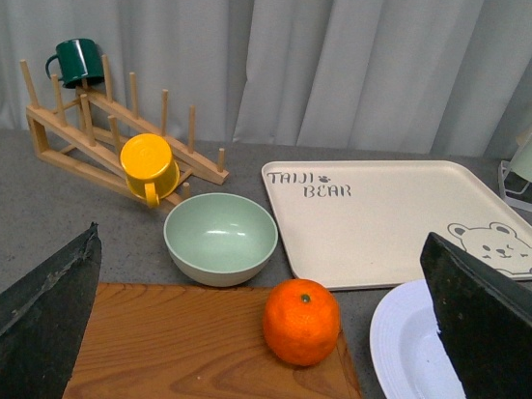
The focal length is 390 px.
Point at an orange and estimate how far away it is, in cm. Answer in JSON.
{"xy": [301, 320], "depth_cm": 34.1}
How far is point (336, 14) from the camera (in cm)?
60.7
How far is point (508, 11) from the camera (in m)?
0.63
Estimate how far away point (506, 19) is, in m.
0.64
